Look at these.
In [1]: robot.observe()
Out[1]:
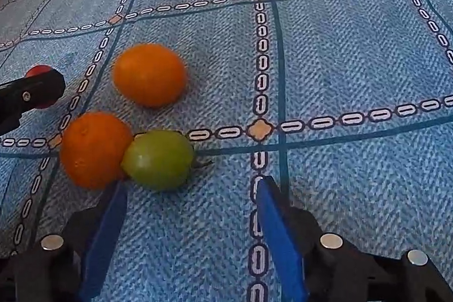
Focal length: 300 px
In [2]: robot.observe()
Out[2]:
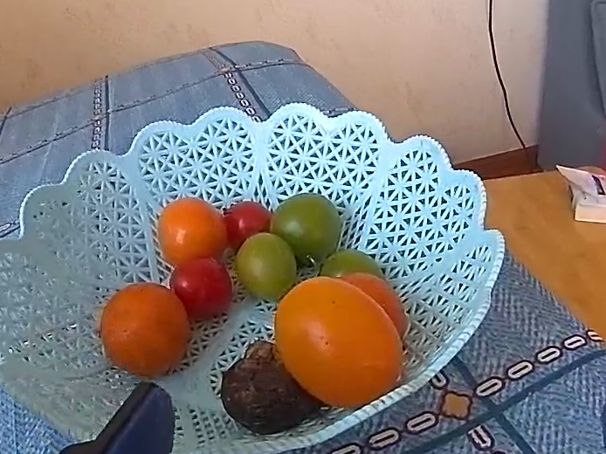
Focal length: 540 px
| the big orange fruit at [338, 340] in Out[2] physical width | 4 cm |
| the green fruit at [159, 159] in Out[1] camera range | 13 cm |
